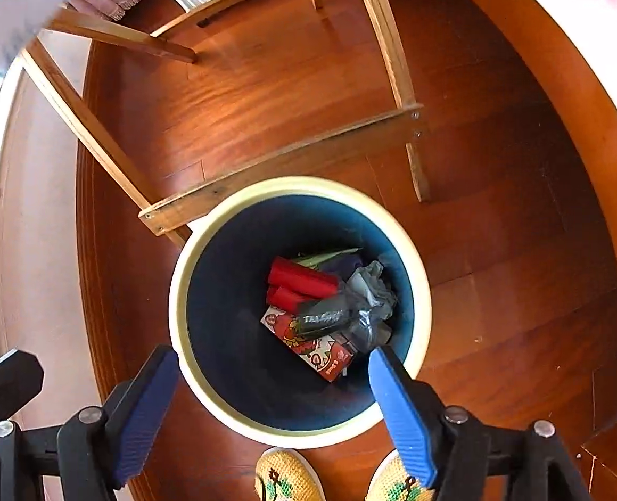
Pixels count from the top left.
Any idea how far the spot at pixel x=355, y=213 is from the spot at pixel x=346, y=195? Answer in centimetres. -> 2.8 cm
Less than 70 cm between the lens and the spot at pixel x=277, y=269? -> yes
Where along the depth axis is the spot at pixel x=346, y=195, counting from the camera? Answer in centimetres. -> 27.8 cm
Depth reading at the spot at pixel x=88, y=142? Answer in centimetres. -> 34.5 cm
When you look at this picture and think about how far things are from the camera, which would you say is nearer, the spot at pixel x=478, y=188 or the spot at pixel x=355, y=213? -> the spot at pixel x=355, y=213
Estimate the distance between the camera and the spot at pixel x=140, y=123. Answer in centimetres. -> 70.8 cm
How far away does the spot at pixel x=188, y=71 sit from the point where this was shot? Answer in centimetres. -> 69.2 cm
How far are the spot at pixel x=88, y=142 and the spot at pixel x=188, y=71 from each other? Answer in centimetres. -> 46.1 cm
